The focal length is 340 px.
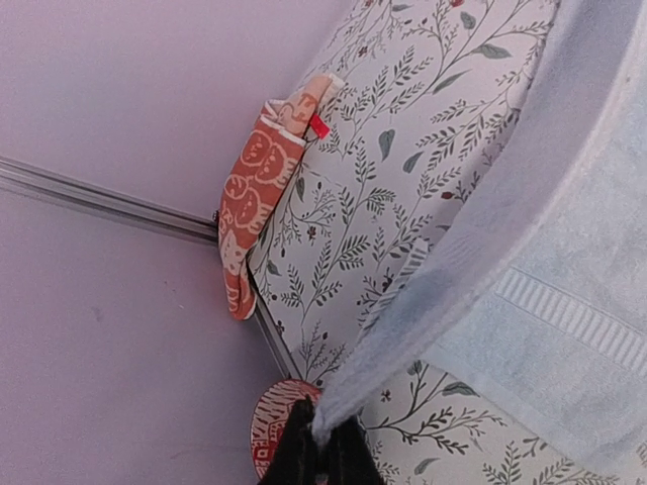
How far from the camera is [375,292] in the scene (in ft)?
0.913

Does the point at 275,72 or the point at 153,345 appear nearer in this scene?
the point at 153,345

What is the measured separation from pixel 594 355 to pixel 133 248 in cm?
50.2

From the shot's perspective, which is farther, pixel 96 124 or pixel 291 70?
pixel 291 70

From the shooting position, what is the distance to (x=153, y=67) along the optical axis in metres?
0.367

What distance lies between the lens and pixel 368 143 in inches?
12.76

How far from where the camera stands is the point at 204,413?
295mm

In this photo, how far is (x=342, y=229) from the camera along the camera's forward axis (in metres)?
0.324

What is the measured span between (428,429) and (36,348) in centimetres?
33.1

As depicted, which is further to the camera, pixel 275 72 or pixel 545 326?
pixel 275 72

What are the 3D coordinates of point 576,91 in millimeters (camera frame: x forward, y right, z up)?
(168, 167, 95)

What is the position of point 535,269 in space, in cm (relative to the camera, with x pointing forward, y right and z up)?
(18.9, 13.6, -2.0)

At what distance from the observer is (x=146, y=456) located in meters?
0.222

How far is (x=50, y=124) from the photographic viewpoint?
337 millimetres

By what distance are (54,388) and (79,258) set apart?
17.9 centimetres

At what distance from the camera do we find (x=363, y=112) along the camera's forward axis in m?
0.340

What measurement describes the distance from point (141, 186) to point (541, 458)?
1.791 feet

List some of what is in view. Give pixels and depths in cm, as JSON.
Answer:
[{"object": "orange-red towel", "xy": [257, 188], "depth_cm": 39.0}]
